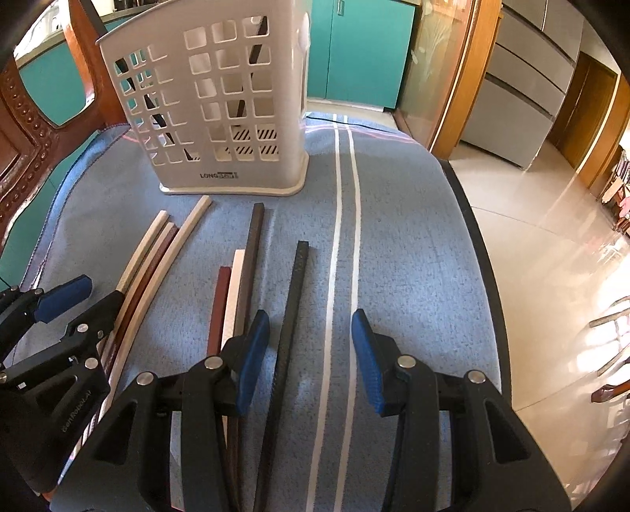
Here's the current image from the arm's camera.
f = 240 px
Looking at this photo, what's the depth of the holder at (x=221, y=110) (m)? About 0.121 meters.
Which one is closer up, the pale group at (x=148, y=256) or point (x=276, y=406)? Point (x=276, y=406) is nearer the lens.
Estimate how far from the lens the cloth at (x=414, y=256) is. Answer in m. Somewhere near 0.140 meters.
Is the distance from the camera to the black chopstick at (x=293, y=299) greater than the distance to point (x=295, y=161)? no
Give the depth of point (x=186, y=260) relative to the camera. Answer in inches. About 5.7 inches from the camera.
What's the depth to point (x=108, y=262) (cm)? Roughly 14.0 centimeters from the viewpoint.
